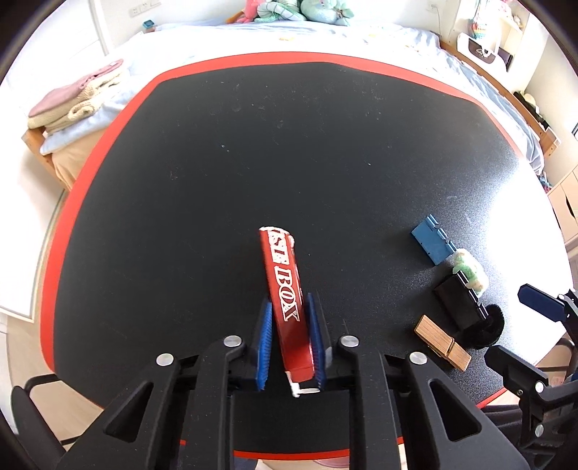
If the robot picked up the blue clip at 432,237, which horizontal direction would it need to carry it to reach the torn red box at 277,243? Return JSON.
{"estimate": "left"}
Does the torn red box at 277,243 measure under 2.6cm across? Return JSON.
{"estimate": true}
